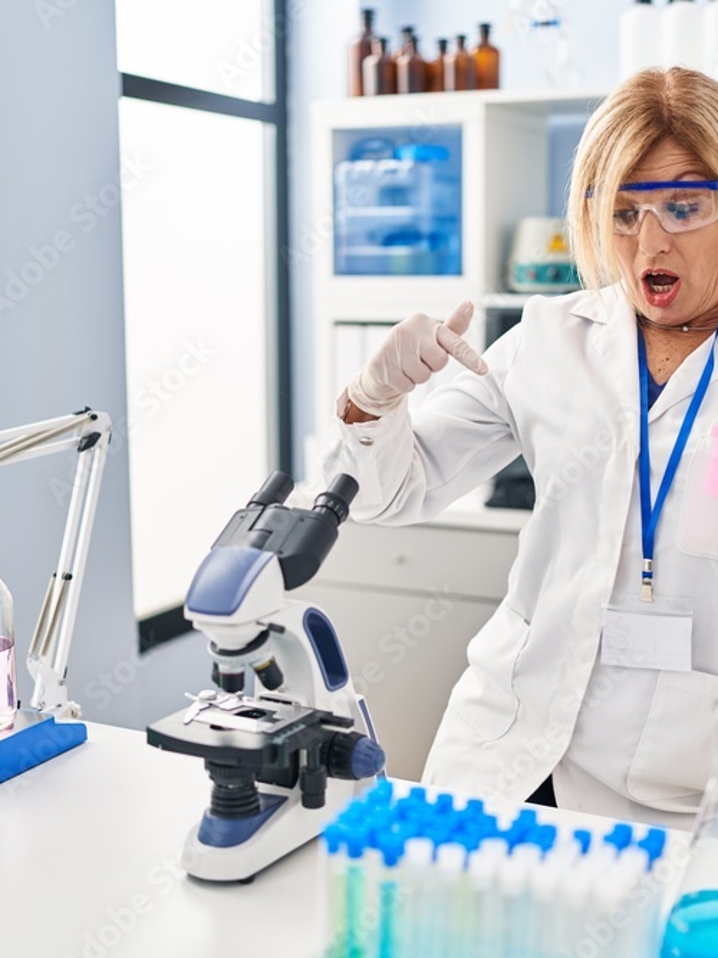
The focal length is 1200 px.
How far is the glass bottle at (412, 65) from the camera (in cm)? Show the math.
Edges: (408, 28), (413, 93)
Actual size ≈ 16.5 cm
Apparent size = √((413 − 408)² + (93 − 28)²) = 65 px
Depth = focal length × actual size / apparent size = 1200 × 16.5 / 65 = 304.6 cm
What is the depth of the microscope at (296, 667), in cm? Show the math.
Edges: (261, 487), (297, 850)
Actual size ≈ 35.3 cm
Apparent size = √((297 − 261)² + (850 − 487)²) = 365 px
Depth = focal length × actual size / apparent size = 1200 × 35.3 / 365 = 116.1 cm
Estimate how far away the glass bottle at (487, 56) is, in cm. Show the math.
Edges: (486, 22), (486, 89)
Actual size ≈ 17.1 cm
Apparent size = 89 − 22 = 67 px
Depth = focal length × actual size / apparent size = 1200 × 17.1 / 67 = 306.3 cm
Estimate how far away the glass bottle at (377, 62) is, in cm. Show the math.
Edges: (379, 37), (378, 95)
Actual size ≈ 14.8 cm
Apparent size = √((379 − 378)² + (95 − 37)²) = 58 px
Depth = focal length × actual size / apparent size = 1200 × 14.8 / 58 = 306.2 cm
